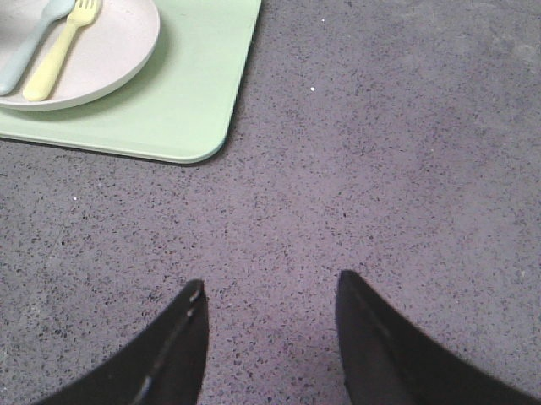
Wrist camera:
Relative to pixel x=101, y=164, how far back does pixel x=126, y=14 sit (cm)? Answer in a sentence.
Pixel x=126, y=14 sits 10.3 cm further back.
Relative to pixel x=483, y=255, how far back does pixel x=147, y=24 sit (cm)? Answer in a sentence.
Pixel x=147, y=24 sits 11.8 cm further back.
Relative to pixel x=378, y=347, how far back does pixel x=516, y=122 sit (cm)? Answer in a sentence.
Pixel x=516, y=122 sits 31.5 cm further back.
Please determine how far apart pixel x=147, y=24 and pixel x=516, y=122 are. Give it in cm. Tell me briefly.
Approximately 37.8 cm.
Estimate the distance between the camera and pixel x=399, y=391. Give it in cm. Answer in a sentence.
I'd estimate 6.8 cm.
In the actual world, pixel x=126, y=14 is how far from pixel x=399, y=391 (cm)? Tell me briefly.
Approximately 47.8 cm.
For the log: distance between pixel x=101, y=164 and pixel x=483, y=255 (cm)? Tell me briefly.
Approximately 31.3 cm.
